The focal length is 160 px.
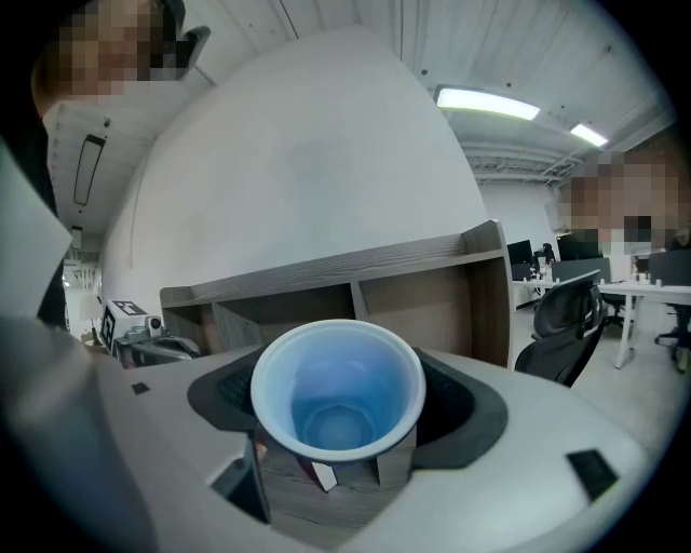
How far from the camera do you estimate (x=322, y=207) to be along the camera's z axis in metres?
0.393

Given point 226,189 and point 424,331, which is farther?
point 226,189

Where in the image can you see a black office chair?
(563,314)

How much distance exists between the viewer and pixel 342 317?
0.384 meters

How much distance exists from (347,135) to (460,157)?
0.322 meters

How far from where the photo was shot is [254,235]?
0.429 m

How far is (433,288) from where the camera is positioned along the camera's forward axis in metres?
0.344

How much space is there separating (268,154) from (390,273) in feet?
1.742

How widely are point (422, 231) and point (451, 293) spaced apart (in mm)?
158

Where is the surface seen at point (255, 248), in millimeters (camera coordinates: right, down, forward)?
(-253, -69, 427)

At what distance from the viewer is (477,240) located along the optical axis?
0.866ft

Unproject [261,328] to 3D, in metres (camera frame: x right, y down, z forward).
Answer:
(-0.234, 0.158, 0.420)

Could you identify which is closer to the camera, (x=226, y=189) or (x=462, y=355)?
(x=462, y=355)

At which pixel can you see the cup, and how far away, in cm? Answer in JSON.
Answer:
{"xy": [338, 390], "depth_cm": 10.0}

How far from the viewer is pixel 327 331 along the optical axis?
0.290 feet

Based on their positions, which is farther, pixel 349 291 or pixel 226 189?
pixel 226 189

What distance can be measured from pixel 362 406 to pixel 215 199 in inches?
27.77

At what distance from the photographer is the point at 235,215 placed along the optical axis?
1.461 feet

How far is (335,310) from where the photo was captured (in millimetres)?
387

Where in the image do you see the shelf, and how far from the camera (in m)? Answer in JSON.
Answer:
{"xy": [355, 266], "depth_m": 0.364}
